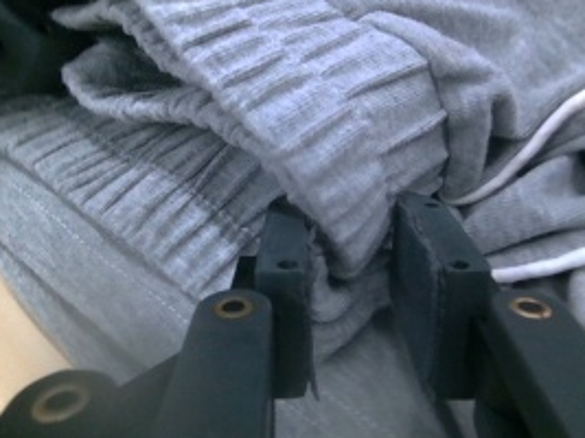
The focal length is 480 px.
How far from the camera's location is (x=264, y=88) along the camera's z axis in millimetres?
87

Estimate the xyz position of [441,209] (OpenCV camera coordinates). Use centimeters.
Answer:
(2.8, -0.2, 8.8)

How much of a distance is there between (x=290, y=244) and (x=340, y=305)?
2.1cm

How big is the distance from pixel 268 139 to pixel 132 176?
0.045m

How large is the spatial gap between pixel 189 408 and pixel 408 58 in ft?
0.257

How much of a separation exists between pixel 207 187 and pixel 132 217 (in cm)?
1.8

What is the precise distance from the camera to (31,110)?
0.420 ft

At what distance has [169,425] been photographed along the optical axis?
5.1cm

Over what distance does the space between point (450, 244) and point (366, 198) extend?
0.069ft

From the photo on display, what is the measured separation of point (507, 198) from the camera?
99 mm

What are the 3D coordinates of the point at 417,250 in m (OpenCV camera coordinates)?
(0.021, 0.005, 0.081)

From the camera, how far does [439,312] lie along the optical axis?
72 mm

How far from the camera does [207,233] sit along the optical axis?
10.5 cm

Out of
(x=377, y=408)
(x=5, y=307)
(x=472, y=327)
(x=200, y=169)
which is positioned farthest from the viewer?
(x=5, y=307)

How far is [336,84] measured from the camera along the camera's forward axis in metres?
0.092

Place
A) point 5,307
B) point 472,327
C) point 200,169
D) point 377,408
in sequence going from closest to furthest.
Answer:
1. point 472,327
2. point 377,408
3. point 200,169
4. point 5,307

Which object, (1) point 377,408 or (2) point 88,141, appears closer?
(1) point 377,408

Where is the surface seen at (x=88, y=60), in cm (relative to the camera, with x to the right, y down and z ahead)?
(-5.0, -3.9, 11.8)

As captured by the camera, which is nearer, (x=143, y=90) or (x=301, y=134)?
(x=301, y=134)

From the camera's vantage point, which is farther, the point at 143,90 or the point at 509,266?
the point at 143,90

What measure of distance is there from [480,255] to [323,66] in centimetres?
4.7

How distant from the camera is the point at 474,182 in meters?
0.105

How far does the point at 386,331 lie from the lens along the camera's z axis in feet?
0.324
